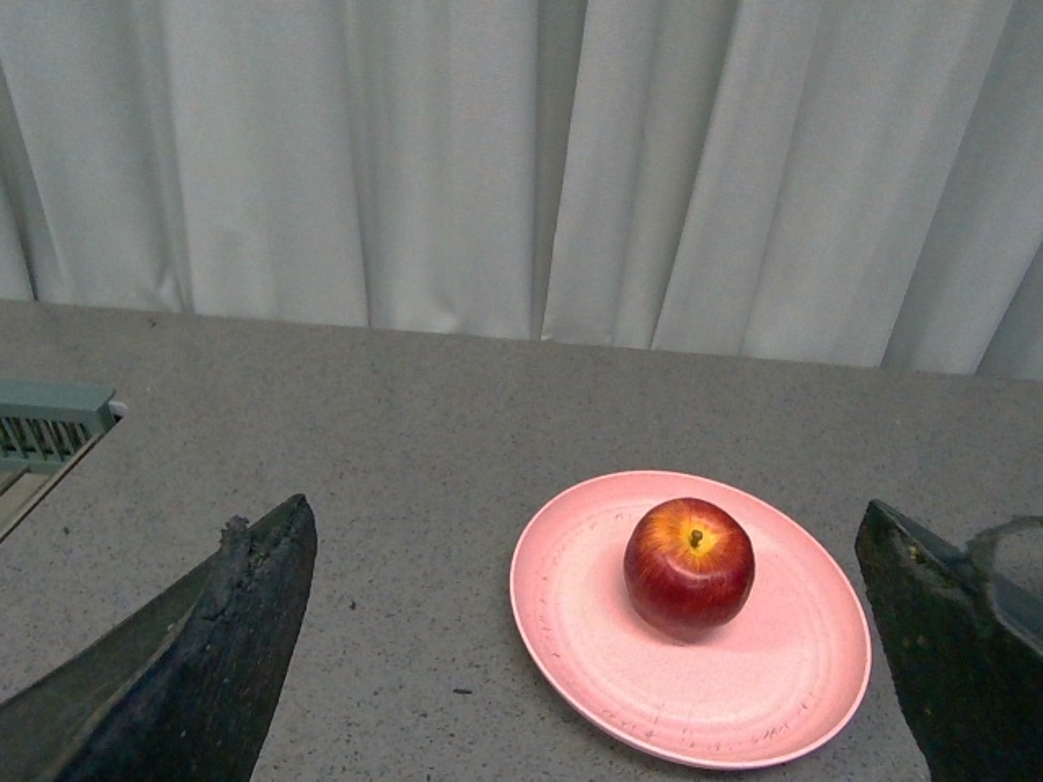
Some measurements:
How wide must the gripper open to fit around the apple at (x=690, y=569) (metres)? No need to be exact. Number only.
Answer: 0.08
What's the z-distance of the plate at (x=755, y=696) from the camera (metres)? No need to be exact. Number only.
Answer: 0.38
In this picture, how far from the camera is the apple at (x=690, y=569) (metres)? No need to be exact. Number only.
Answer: 0.38
